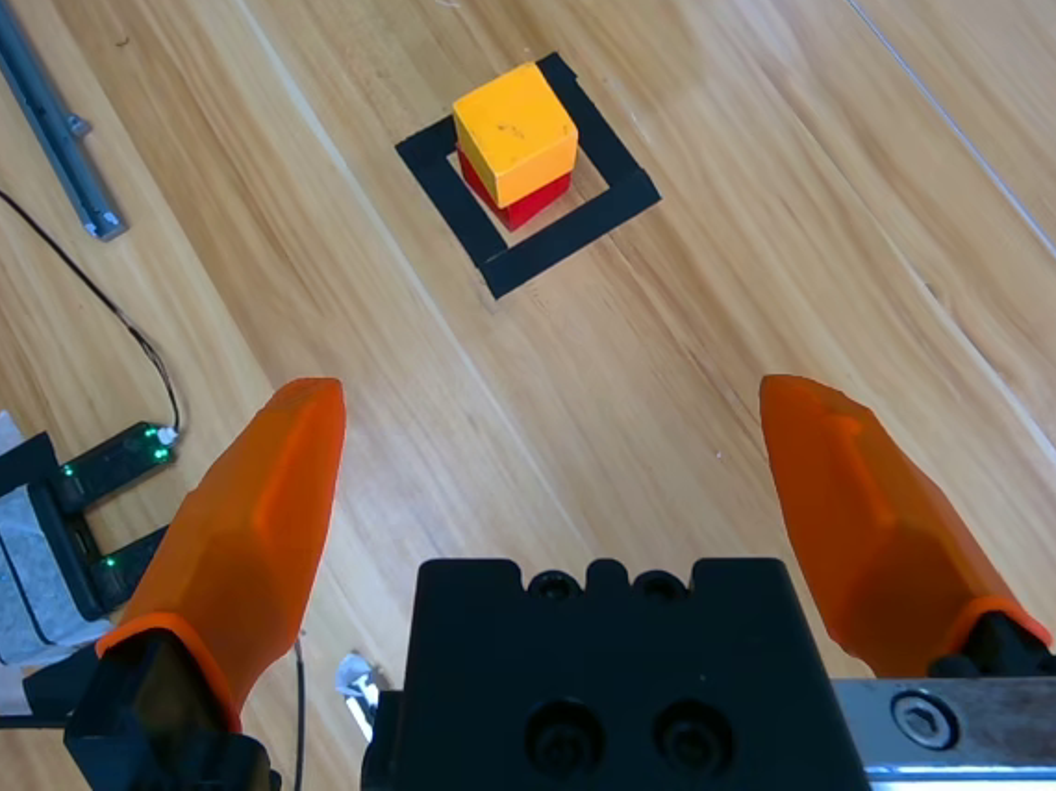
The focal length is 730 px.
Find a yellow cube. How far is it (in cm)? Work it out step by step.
Position in the image: (517, 134)
Opposite edges: (487, 85), (545, 184)
Size in pixels = √((545 - 487)² + (184 - 85)²) = 115 px
Real size ≈ 5.0 cm
Distance from the camera = focal length × real size / size in pixels = 730 × 5.0 / 115 = 31.7 cm
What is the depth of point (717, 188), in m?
0.38
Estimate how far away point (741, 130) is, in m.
0.39
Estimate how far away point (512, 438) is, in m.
0.36
